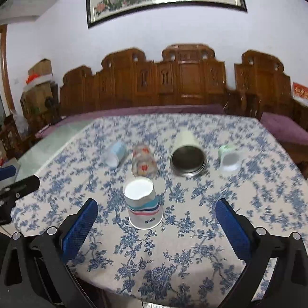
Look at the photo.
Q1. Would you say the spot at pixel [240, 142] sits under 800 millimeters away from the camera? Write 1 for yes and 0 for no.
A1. 1

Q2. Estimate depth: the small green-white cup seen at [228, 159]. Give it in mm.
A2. Somewhere near 351 millimeters.

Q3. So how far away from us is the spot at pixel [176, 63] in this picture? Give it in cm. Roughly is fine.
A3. Roughly 124 centimeters from the viewpoint.

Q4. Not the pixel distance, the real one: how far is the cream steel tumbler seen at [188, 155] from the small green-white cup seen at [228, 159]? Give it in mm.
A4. 111 millimeters or so.

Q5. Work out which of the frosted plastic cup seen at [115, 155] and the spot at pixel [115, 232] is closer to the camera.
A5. The spot at pixel [115, 232] is closer to the camera.

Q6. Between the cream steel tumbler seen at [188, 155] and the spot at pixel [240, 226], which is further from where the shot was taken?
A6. The cream steel tumbler seen at [188, 155] is deeper.

